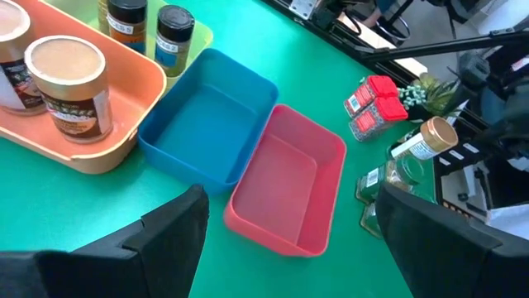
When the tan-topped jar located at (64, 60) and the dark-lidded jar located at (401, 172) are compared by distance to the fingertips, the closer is the tan-topped jar.
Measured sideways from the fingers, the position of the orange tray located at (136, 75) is 17.7 centimeters left.
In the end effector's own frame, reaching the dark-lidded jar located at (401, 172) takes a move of 17.9 centimeters right, 10.1 centimeters down and 24.9 centimeters forward.
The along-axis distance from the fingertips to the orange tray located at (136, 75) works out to 25.5 centimeters.
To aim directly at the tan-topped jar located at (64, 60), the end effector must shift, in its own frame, up.
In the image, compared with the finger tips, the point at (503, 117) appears higher.
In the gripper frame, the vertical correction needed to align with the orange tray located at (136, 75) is 3.1 centimeters up.
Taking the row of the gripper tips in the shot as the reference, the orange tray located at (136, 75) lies above it.
